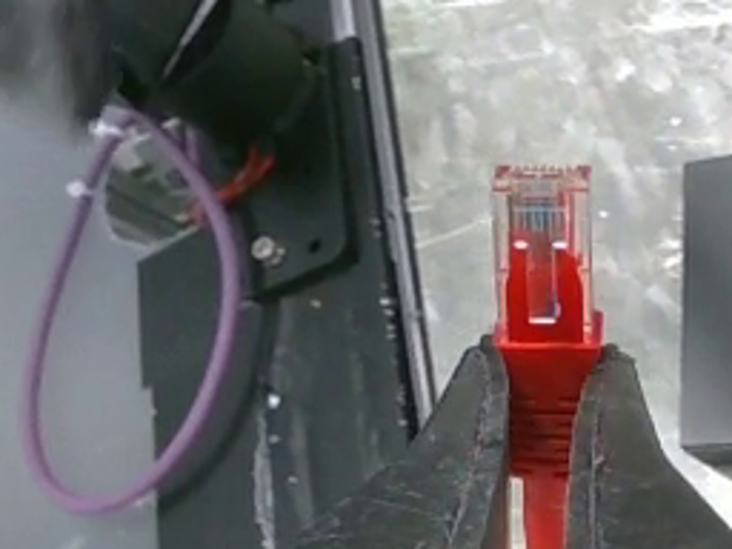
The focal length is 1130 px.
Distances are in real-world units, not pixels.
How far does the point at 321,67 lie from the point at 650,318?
0.21 m

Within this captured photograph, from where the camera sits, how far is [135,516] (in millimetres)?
492

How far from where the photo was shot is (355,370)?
45.4cm

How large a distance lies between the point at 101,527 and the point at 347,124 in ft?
0.65

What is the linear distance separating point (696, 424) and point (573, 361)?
22.2 centimetres

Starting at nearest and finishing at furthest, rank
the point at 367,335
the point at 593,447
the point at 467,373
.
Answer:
the point at 593,447
the point at 467,373
the point at 367,335

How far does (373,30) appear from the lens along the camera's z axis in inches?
20.68

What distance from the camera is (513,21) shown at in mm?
477

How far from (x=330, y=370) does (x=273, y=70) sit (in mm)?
132

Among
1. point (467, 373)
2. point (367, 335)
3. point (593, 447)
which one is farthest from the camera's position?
point (367, 335)

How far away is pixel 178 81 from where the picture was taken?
0.47 m

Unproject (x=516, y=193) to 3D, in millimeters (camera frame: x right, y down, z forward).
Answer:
(18, -10, 131)

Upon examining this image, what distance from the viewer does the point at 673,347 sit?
0.38 m

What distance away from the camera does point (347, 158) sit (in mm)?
497

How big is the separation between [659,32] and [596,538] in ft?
1.24

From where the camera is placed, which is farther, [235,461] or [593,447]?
[235,461]

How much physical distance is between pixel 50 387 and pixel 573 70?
281 millimetres

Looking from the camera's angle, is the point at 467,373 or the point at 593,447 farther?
the point at 467,373

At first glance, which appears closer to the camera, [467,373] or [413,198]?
[467,373]

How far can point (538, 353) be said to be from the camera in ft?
0.44

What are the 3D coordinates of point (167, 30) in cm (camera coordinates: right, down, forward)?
(-7.1, -9.0, 43.1)

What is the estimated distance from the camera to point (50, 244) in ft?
1.95

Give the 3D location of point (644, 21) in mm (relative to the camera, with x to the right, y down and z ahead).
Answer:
(111, -101, 436)
